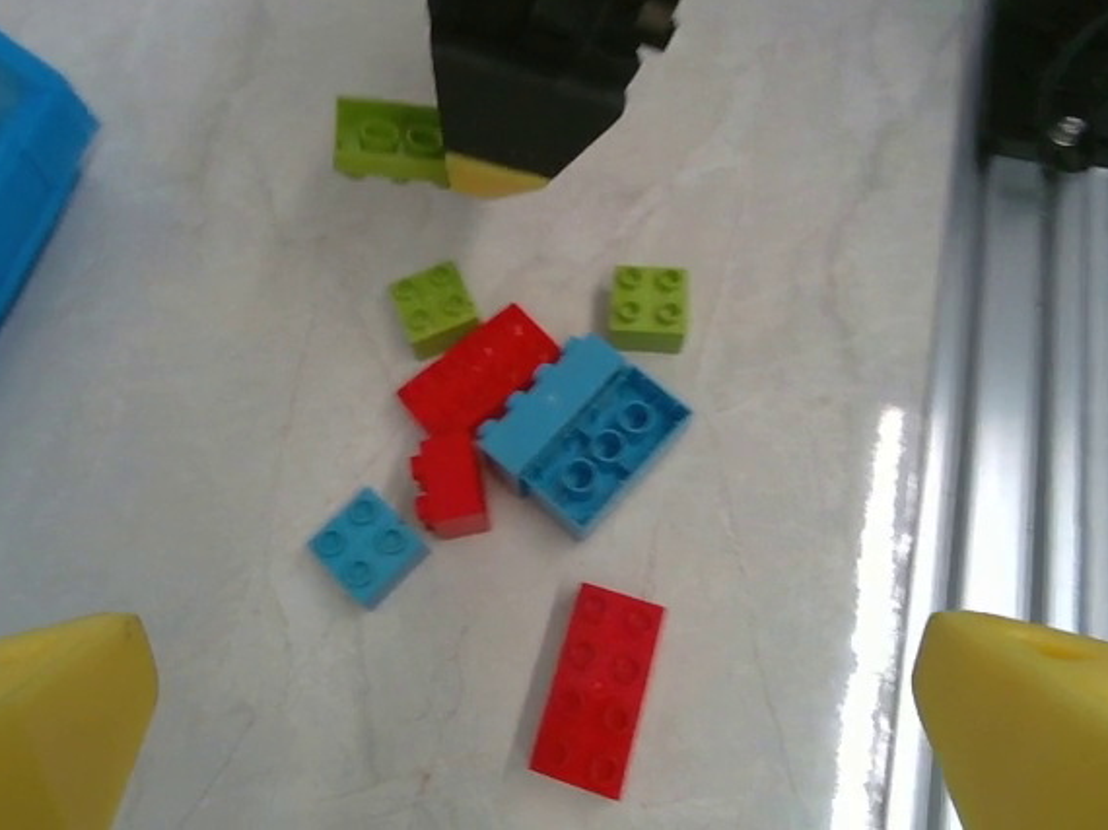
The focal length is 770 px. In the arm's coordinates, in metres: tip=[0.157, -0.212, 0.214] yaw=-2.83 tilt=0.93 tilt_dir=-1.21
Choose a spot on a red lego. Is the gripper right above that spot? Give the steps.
Red lego: at (588, 727)
Going straight down, the gripper lands at: (566, 718)
Gap right in the picture: about 0.007 m
Gap up in the picture: about -0.003 m
Picture right, in the arm's axes = (cos(yaw), sin(yaw)) = (cos(-2.83), sin(-2.83)) = (-0.952, -0.307)
Picture up, in the arm's axes = (-sin(yaw), cos(yaw)) = (0.307, -0.952)
Move = gap right * picture right + gap up * picture up = 0.007 * (-0.952, -0.307) + (-0.003) * (0.307, -0.952) = (-0.008, 0.001) m
Goal = tip + move = (0.157, -0.212) + (-0.008, 0.001) = (0.149, -0.211) m
Distance to move = sqrt((-0.008)^2 + 0.001^2) = 0.008 m
Lined up (within 0.02 m)? 0.008 < 0.02, so yes
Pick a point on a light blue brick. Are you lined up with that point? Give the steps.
Light blue brick: at (541, 413)
Going straight down, the gripper lands at: (566, 718)
Gap right in the picture: about -0.006 m
Gap up in the picture: about 0.104 m
Picture right, in the arm's axes = (cos(yaw), sin(yaw)) = (cos(-2.83), sin(-2.83)) = (-0.952, -0.307)
Picture up, in the arm's axes = (-sin(yaw), cos(yaw)) = (0.307, -0.952)
Move = gap right * picture right + gap up * picture up = -0.006 * (-0.952, -0.307) + 0.104 * (0.307, -0.952) = (0.038, -0.097) m
Goal = tip + move = (0.157, -0.212) + (0.038, -0.097) = (0.195, -0.309) m
Distance to move = sqrt(0.038^2 + (-0.097)^2) = 0.104 m
Lined up (within 0.02 m)? 0.104 >= 0.02, so no
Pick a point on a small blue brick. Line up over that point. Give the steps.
Small blue brick: at (368, 547)
Going straight down, the gripper lands at: (566, 718)
Gap right in the picture: about -0.072 m
Gap up in the picture: about 0.058 m
Picture right, in the arm's axes = (cos(yaw), sin(yaw)) = (cos(-2.83), sin(-2.83)) = (-0.952, -0.307)
Picture up, in the arm's axes = (-sin(yaw), cos(yaw)) = (0.307, -0.952)
Move = gap right * picture right + gap up * picture up = -0.072 * (-0.952, -0.307) + 0.058 * (0.307, -0.952) = (0.086, -0.033) m
Goal = tip + move = (0.157, -0.212) + (0.086, -0.033) = (0.243, -0.245) m
Distance to move = sqrt(0.086^2 + (-0.033)^2) = 0.092 m
Lined up before the move (within 0.02 m)? 0.092 >= 0.02, so no
